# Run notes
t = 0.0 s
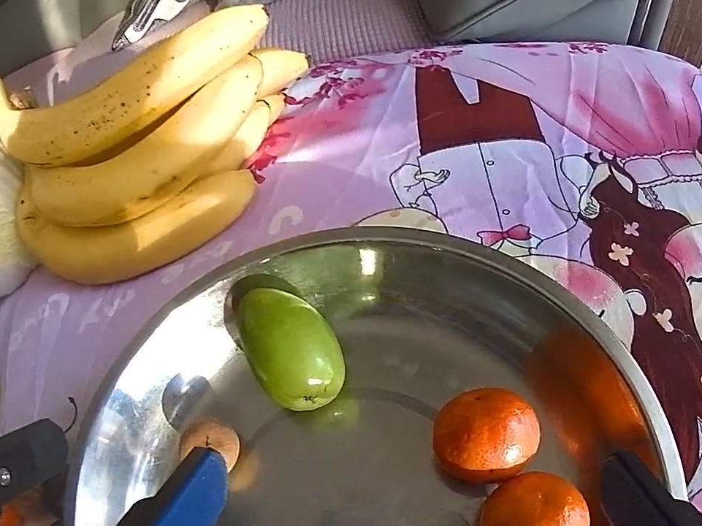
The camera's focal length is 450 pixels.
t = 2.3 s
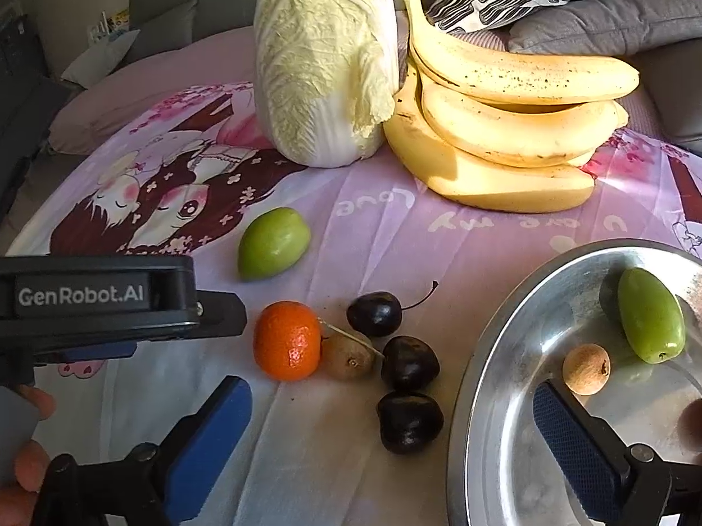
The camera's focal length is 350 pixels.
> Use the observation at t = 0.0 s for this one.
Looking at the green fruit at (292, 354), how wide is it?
roughly 36 millimeters
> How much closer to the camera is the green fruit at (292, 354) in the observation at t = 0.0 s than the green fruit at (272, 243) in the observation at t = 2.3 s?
35 millimeters
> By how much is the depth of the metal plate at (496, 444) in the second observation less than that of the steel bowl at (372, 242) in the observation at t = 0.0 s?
51 millimeters
